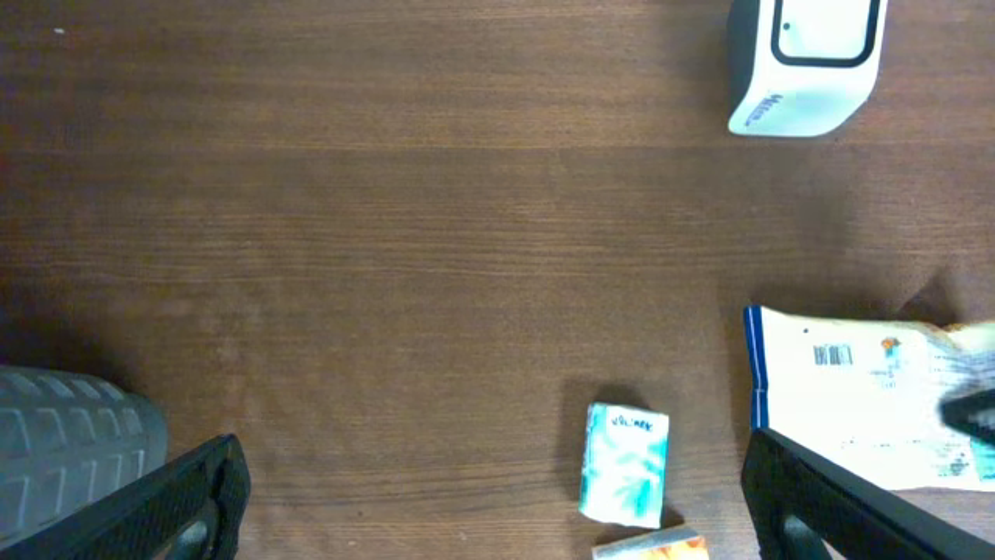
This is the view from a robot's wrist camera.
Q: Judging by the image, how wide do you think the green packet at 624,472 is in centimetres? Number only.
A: 6
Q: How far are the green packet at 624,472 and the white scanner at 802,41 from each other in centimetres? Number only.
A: 33
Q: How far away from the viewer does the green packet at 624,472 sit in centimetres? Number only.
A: 34
